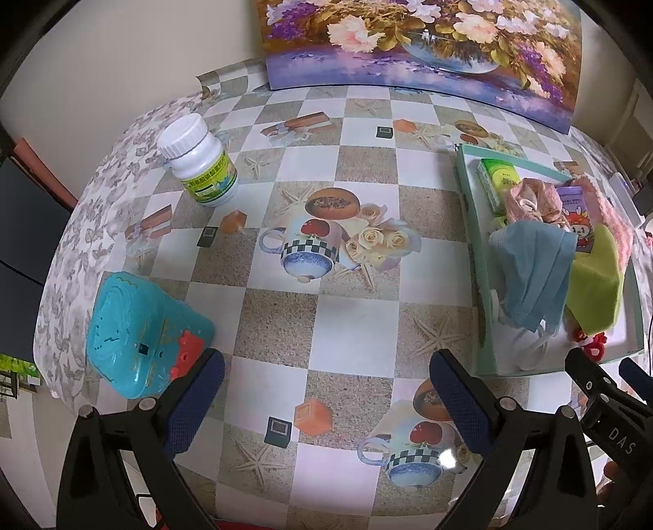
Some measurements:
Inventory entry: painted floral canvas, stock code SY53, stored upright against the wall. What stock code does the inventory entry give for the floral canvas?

The stock code given for the floral canvas is SY53.

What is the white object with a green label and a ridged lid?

A pill or supplement bottle

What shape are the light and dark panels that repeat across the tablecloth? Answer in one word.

Square

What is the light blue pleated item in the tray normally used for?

It is worn over the nose and mouth to help block droplets and dust.

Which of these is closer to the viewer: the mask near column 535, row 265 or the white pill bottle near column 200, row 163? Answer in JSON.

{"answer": "mask"}

